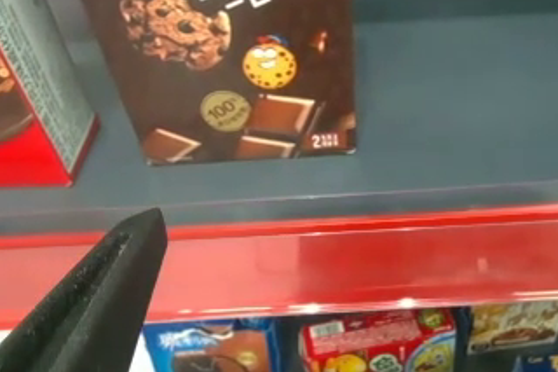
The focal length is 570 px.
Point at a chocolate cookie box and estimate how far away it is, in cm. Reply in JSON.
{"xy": [220, 18], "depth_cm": 18.2}
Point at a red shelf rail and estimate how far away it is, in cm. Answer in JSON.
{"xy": [293, 268], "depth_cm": 21.6}
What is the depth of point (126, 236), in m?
0.113
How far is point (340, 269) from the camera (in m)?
0.217
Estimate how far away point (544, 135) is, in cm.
23.7
